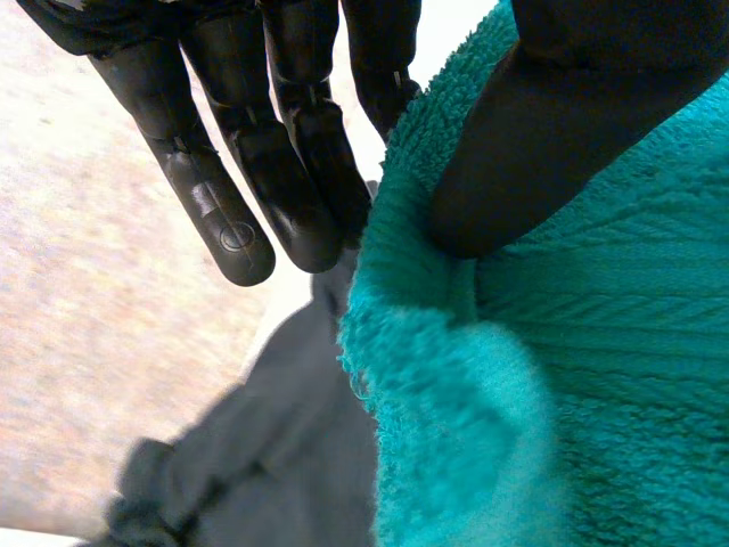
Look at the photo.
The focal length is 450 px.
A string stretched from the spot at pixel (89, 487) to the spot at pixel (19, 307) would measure 9 in.
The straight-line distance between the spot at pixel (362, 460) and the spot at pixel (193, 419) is 18 in.
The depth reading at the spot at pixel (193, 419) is 23 in.
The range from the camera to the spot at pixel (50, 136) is 19 in.
